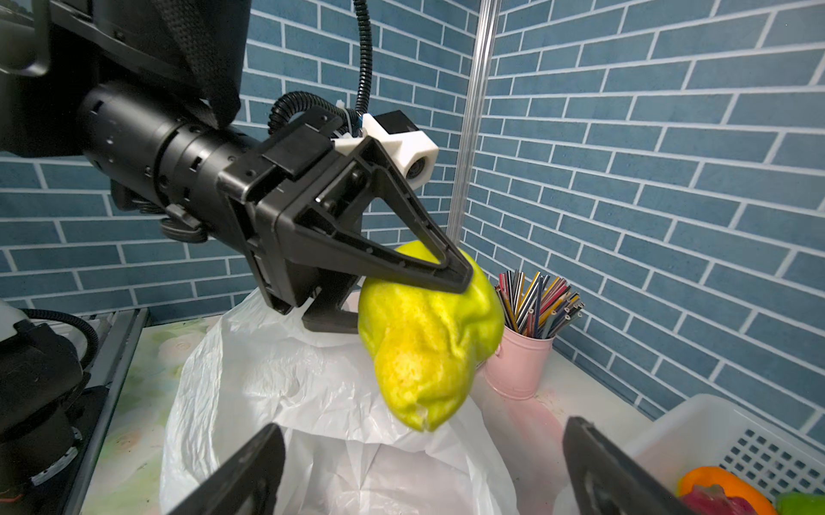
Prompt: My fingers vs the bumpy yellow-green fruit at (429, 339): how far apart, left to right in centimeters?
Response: Approximately 0.5cm to the right.

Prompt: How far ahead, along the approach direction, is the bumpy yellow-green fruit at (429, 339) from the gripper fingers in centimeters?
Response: The bumpy yellow-green fruit at (429, 339): 2.3cm.

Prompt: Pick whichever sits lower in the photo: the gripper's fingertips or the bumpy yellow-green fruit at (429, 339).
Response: The gripper's fingertips are lower in the photo.

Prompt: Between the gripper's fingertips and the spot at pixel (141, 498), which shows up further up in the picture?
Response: The gripper's fingertips are further up in the picture.

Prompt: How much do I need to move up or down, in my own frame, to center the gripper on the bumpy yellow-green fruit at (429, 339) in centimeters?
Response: Jog 1.7cm up.

